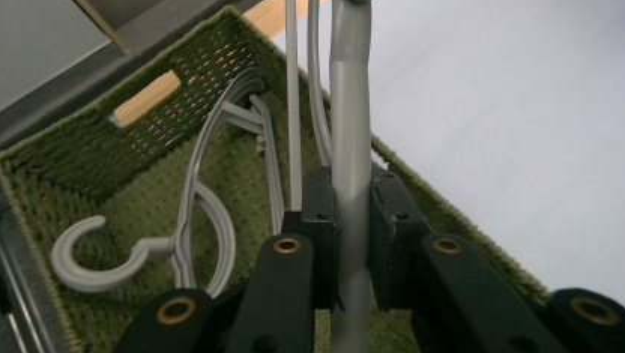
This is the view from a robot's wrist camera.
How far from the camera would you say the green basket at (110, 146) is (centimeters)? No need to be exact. Somewhere near 35 cm.
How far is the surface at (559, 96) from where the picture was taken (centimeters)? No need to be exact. Looks like 37 cm.
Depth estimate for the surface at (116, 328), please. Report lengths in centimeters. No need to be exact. The surface at (116, 328) sits about 26 cm away.
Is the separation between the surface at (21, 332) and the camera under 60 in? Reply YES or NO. YES
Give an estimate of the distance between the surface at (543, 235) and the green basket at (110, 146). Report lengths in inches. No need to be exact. Estimated: 18 in.
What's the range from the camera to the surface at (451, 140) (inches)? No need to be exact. About 14 in from the camera.
